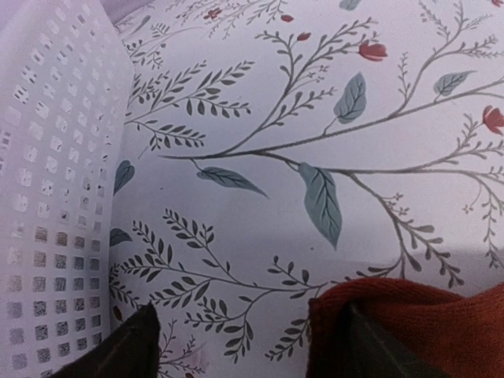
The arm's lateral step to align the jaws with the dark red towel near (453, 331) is 0.076 m to the right.
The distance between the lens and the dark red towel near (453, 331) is 0.070 m.
